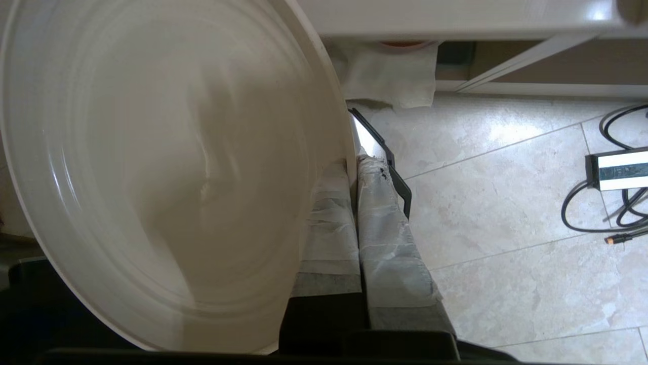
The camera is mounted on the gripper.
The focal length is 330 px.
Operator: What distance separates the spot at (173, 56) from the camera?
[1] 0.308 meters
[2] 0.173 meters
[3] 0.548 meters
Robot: [2]
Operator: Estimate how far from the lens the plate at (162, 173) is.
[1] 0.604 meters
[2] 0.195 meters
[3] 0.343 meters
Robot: [2]
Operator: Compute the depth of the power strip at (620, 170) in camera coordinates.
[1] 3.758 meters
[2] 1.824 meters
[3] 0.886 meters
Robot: [3]
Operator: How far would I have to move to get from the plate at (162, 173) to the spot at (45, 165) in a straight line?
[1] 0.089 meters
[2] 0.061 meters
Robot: [2]
